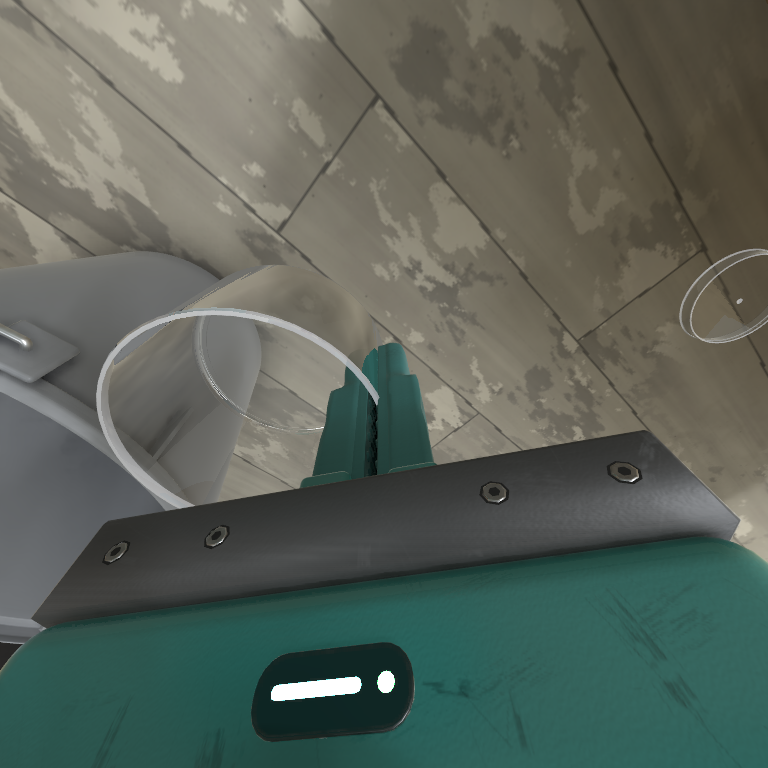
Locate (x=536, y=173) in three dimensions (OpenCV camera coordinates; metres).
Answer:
(0.147, -0.203, 0.331)

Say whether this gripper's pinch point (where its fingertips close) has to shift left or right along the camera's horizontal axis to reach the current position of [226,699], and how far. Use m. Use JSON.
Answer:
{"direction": "left", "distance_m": 0.017}

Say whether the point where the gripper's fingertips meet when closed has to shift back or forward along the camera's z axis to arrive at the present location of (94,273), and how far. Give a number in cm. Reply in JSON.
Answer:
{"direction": "forward", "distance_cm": 10.3}

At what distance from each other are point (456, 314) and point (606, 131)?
0.211 metres

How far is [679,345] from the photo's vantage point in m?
0.433

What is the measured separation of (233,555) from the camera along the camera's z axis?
0.193 ft

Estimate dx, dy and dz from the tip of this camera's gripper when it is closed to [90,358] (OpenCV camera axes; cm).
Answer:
(-15.8, -0.6, 3.4)

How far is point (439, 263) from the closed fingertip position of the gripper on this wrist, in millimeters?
262

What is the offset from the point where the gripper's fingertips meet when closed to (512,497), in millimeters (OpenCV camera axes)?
(23, 27, -96)

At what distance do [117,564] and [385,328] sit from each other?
0.369 meters

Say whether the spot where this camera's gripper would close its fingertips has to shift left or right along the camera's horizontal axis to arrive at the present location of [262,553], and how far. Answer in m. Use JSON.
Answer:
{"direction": "left", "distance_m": 0.018}

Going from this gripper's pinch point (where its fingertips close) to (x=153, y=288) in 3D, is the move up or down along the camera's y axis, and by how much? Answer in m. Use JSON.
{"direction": "up", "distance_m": 0.069}

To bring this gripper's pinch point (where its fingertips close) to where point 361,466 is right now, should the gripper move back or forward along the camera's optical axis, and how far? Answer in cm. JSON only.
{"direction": "back", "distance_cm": 6.4}

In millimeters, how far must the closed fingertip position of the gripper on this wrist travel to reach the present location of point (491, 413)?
371

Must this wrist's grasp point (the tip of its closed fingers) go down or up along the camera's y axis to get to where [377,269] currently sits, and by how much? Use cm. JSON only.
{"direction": "up", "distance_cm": 11.8}

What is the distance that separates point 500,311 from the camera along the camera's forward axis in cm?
40.5

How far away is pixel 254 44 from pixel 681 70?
0.359 meters

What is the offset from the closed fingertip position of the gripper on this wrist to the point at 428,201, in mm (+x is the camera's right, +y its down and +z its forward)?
(46, -174, 190)

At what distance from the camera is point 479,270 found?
380 millimetres

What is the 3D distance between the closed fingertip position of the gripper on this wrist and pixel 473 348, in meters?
0.303
